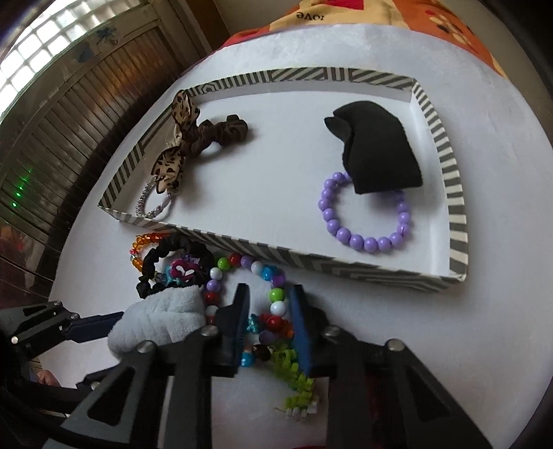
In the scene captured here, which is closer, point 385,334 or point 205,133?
point 385,334

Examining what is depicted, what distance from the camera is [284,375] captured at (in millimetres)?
91

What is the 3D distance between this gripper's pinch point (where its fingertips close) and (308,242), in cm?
4.3

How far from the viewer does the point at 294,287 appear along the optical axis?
112mm

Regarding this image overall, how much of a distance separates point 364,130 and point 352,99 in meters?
0.117

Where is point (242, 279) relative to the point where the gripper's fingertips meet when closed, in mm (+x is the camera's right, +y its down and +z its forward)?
(-18, -7, 12)

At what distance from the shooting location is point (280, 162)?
17.5 cm

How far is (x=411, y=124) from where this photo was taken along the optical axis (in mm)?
158

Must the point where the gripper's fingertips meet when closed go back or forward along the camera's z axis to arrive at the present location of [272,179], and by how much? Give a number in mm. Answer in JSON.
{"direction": "forward", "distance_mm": 40}

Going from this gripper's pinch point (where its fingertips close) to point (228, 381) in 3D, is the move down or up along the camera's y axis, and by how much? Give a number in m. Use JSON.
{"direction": "down", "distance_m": 0.060}

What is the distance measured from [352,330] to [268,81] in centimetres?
28.5

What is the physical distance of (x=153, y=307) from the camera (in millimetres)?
116

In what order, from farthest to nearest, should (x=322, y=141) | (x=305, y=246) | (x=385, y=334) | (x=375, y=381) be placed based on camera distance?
(x=322, y=141) > (x=305, y=246) > (x=385, y=334) > (x=375, y=381)

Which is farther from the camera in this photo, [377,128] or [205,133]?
[205,133]

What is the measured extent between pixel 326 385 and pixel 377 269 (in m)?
0.075

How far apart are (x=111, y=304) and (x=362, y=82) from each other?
371 millimetres

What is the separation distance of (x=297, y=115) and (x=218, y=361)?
8.86 inches

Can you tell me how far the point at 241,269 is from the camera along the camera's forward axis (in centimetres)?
14.5

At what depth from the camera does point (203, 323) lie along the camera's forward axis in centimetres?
11.7

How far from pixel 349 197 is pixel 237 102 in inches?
8.31

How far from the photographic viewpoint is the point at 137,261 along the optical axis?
170 mm

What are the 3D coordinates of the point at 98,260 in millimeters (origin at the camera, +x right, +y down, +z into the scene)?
(-210, 30, 202)

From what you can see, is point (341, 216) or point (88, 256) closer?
point (341, 216)

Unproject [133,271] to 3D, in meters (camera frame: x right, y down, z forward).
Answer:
(-0.131, 0.035, 0.175)

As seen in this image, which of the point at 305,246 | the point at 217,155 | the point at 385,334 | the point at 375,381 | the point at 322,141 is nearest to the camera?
the point at 375,381

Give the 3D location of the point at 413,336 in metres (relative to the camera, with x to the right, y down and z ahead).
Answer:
(0.089, 0.061, 0.096)

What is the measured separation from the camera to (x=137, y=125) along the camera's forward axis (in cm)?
33.6
